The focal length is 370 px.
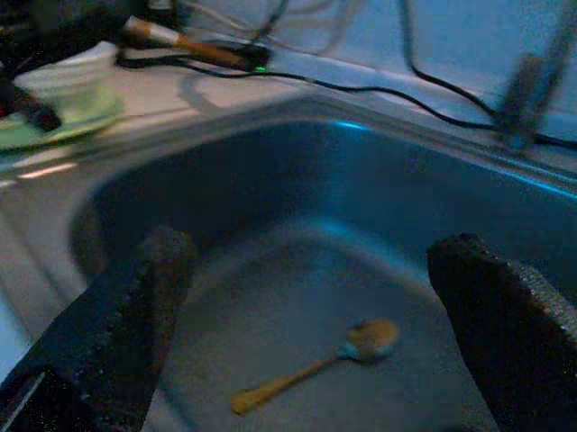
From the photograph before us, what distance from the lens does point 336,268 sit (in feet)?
1.491

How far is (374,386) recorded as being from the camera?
1.120ft

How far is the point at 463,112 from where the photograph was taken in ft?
1.368

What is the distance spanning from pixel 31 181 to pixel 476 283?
304 millimetres

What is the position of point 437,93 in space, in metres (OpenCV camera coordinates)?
(0.184, -0.142, 0.433)

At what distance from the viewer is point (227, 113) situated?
422 millimetres

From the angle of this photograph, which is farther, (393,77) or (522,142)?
(393,77)

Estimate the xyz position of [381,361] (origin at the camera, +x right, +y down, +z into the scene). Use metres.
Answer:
(0.097, 0.150, 0.361)

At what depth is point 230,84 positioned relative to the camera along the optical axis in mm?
524

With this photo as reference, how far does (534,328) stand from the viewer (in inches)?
2.56

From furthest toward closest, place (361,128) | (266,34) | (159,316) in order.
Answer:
(266,34)
(361,128)
(159,316)

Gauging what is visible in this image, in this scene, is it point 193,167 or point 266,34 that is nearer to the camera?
point 193,167

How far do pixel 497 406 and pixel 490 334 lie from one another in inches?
0.58

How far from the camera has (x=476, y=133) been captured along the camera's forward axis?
403mm

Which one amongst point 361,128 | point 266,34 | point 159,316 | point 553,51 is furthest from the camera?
point 266,34

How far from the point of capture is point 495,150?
36.6 cm

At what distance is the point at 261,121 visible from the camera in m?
0.416

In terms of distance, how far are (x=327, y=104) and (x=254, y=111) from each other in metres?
0.096

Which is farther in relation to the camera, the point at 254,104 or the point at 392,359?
the point at 254,104

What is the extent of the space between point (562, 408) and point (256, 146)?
0.375 m

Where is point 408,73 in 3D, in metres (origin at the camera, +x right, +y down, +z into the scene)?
(0.158, -0.175, 0.459)

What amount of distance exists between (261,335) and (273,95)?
0.304 m

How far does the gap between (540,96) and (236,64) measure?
1.384 feet
